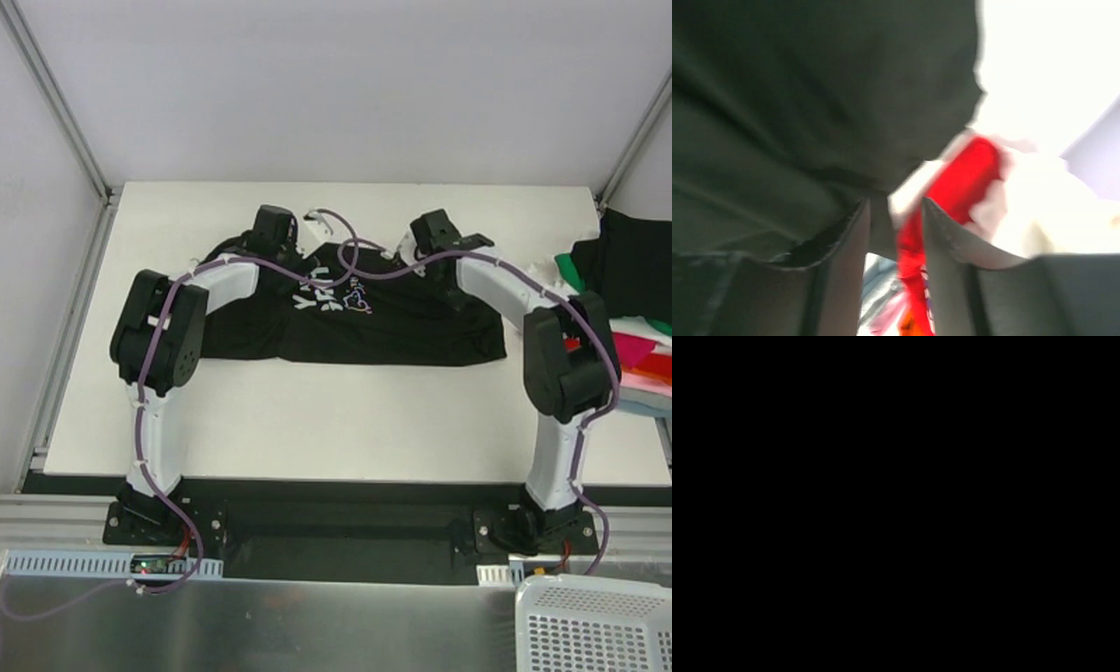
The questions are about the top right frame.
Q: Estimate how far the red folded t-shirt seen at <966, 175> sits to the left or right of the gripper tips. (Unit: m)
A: 0.069 m right
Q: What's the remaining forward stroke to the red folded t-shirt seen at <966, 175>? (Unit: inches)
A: 3.4 in
